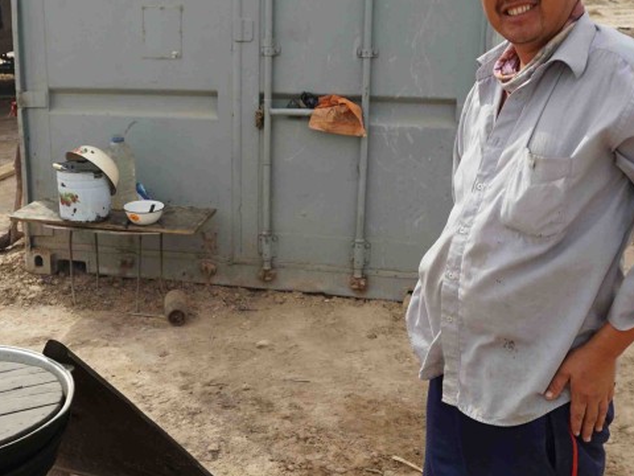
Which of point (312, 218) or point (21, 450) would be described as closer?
point (21, 450)

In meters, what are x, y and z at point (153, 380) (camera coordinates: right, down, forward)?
(-0.82, 0.71, 4.37)

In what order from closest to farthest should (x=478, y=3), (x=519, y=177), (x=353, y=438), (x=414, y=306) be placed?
(x=519, y=177) → (x=414, y=306) → (x=353, y=438) → (x=478, y=3)

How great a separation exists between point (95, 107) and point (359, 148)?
165 cm

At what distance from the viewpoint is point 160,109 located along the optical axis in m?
5.28

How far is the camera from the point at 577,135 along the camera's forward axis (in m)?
1.80

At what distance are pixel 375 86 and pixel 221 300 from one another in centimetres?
156

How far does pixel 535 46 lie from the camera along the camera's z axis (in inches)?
76.3

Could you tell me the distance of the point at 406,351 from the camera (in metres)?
4.79

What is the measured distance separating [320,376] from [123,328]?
123 cm

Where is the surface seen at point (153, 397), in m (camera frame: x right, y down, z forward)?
(-0.79, 0.77, 4.20)

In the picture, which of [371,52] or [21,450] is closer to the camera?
[21,450]

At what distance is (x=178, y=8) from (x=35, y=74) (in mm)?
1018

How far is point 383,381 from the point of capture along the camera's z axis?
4.47 m

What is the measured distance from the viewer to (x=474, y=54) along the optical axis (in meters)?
4.90

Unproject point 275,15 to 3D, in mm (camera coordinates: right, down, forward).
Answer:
(-241, -1256, 5005)

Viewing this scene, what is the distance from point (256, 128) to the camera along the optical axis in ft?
16.9

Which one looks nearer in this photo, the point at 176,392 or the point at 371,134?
the point at 176,392

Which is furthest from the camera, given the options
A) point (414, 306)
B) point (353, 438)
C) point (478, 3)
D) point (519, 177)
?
point (478, 3)

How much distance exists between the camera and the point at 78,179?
4.97 meters

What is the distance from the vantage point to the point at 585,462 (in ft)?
6.41

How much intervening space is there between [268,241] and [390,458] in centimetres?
189

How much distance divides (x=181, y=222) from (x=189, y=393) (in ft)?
3.83
